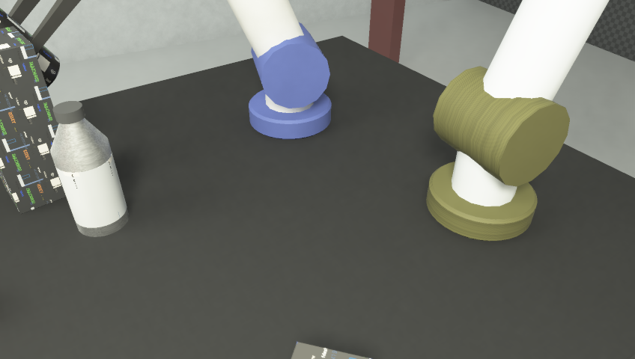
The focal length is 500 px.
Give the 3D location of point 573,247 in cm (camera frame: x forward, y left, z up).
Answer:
(61.3, -31.1, -8.2)

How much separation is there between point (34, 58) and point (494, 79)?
1.723 ft

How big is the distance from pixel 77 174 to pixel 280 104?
0.320m

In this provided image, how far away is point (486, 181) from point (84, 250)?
48.6 centimetres

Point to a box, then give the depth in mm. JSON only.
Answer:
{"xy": [25, 126], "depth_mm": 610}

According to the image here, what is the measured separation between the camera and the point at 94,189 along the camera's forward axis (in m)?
0.585

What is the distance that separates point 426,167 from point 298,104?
8.63 inches

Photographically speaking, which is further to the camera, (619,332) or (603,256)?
(603,256)

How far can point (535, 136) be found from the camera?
1.795 ft

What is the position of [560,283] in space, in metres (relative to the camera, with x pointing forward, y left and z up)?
(0.565, -0.272, -0.117)

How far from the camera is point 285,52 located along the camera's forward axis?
2.403 feet

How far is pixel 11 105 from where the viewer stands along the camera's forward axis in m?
0.589

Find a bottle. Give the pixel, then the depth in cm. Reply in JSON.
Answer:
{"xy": [87, 173], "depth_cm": 57.0}

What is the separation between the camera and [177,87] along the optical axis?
3.165 ft

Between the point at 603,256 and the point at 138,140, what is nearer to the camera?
the point at 603,256

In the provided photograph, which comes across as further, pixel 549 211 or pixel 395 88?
pixel 395 88

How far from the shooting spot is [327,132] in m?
0.832

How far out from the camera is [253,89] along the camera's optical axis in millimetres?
959

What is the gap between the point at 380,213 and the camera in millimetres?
663
